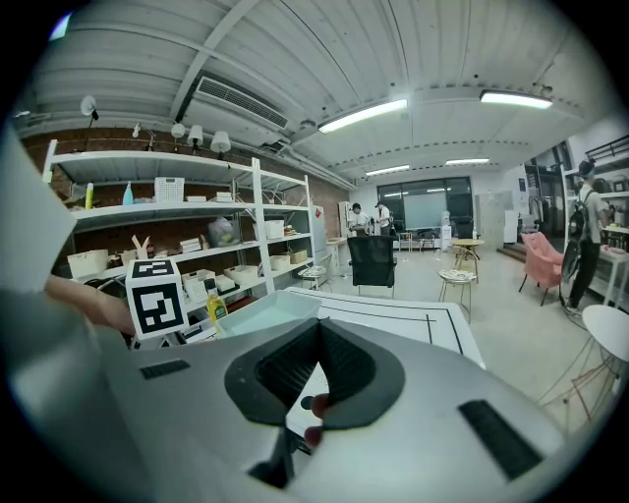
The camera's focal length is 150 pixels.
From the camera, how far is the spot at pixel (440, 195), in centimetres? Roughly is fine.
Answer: 409 centimetres.
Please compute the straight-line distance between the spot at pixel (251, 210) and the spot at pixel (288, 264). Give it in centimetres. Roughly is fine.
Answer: 90 centimetres.
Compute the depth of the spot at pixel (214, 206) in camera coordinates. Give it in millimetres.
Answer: 1206 millimetres.
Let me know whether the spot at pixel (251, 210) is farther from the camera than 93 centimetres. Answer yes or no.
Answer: Yes.
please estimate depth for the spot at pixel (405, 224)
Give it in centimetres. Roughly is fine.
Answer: 481 centimetres.
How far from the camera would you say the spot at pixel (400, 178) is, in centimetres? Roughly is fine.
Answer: 468 centimetres.
